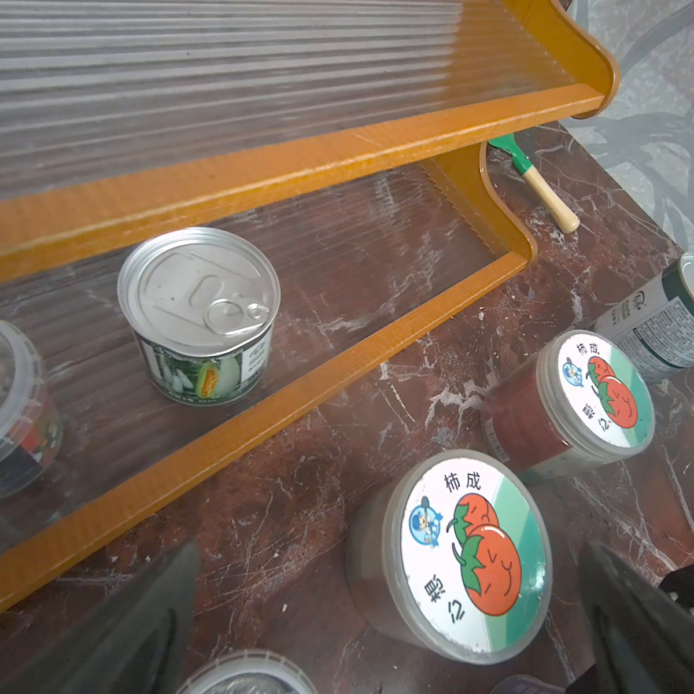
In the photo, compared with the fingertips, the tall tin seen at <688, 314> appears higher.
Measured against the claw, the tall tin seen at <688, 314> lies right.
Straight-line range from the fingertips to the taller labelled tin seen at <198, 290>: 16.1 centimetres.
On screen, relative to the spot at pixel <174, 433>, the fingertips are lower.
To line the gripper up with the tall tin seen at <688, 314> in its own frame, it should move 22.6 centimetres to the right and 2.3 centimetres down.
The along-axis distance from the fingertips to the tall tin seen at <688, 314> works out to 20.5 centimetres.
